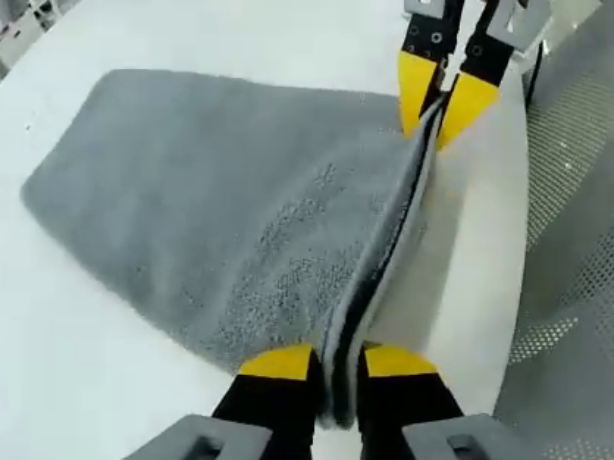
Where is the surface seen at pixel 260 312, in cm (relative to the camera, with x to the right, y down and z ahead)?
(-2.6, 4.4, 16.3)

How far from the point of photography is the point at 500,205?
0.572 ft

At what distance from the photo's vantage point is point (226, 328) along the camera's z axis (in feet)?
0.538

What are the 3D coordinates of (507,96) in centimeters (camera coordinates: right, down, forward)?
(17.2, -11.5, 21.2)

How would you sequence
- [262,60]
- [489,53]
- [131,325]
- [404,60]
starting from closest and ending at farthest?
[489,53] < [404,60] < [131,325] < [262,60]

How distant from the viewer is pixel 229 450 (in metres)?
0.052

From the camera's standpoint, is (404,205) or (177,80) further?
(177,80)

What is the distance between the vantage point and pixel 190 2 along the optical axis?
0.368 metres

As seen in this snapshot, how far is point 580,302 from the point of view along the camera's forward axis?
0.405 ft

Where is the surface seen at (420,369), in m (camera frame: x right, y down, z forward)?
(0.034, 0.044, 0.085)

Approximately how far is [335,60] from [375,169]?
12.9 centimetres

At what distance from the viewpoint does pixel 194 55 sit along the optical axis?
287mm

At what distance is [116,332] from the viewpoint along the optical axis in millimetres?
175

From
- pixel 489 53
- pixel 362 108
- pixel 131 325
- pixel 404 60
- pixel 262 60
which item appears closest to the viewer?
pixel 489 53

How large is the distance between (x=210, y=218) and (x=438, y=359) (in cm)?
16.0

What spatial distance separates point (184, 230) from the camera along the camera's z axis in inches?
7.71

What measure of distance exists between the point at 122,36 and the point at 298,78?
362mm

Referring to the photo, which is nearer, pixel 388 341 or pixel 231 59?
pixel 388 341

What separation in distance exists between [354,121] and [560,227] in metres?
0.164

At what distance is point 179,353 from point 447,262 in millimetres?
166

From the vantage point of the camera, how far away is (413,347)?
15.1 cm

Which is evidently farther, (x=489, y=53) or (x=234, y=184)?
(x=234, y=184)

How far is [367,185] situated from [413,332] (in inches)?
3.56
